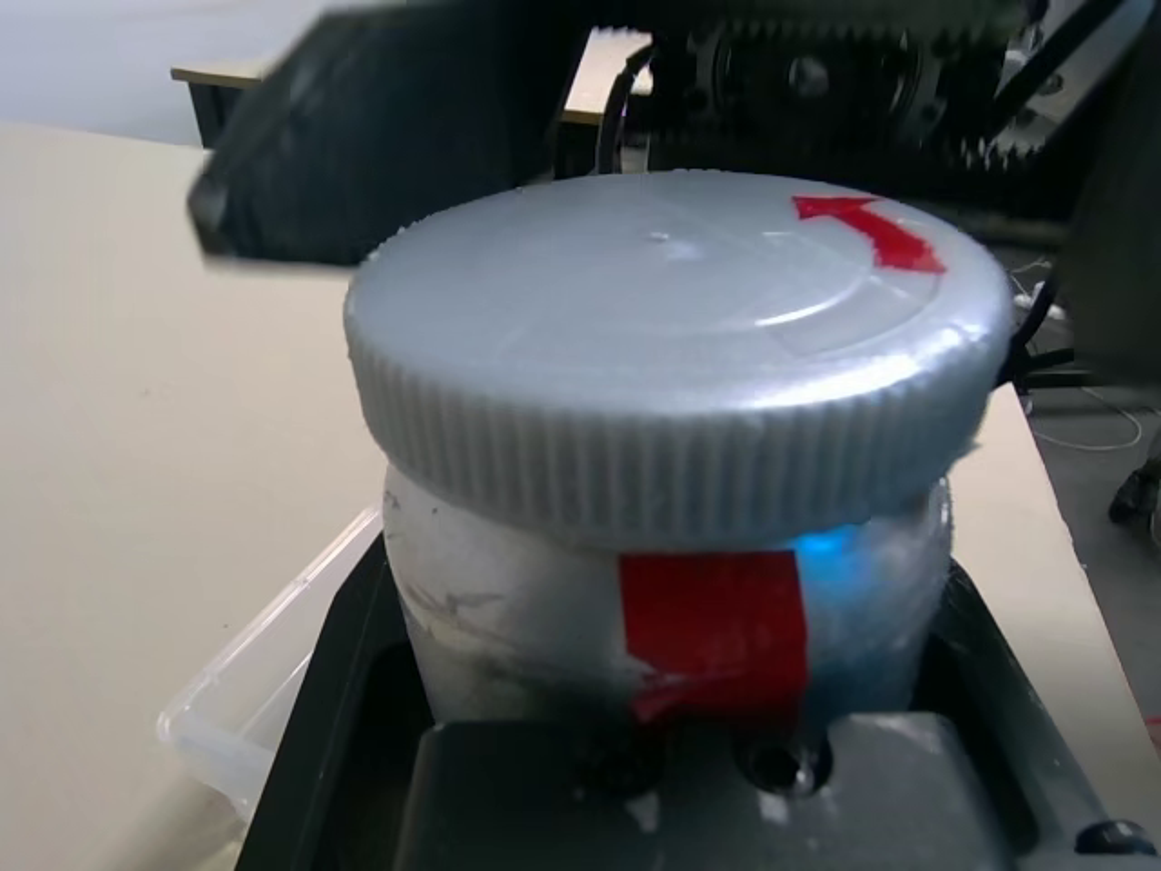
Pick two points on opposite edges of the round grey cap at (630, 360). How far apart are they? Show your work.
True size ≈ 5.7 cm
Endpoints: (352, 360), (1000, 360)
Size in pixels = 1000 - 352 = 648 px
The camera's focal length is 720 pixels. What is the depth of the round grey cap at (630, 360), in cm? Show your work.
Distance = focal length × true size / size in pixels = 720 × 5.7 / 648 = 6.3 cm
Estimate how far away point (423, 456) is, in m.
0.064
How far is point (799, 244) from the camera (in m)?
0.073
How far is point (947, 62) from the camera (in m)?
0.122
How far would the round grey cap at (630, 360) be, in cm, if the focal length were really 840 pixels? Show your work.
Distance = focal length × true size / size in pixels = 840 × 5.7 / 648 = 7.4 cm
